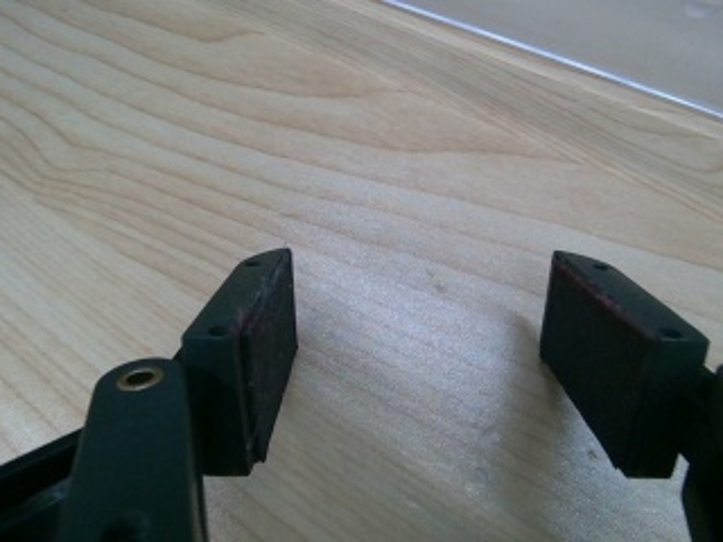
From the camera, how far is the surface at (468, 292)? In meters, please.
~0.116 m.
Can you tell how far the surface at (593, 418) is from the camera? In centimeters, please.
~7.9 cm.
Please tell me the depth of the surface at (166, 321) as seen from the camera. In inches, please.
~4.5 in.
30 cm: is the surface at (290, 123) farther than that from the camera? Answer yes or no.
No.
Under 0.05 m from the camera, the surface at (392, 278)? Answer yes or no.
No.
